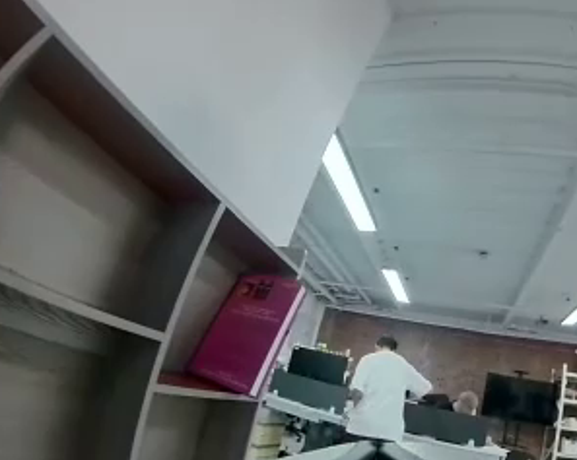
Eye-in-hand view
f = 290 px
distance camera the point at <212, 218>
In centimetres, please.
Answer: 45.4 centimetres
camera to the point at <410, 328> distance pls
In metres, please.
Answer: 4.679 metres
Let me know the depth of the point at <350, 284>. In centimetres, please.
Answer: 487.3 centimetres
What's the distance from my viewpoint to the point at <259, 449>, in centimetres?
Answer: 250.9 centimetres
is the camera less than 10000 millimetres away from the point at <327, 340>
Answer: Yes
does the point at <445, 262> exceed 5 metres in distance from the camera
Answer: No
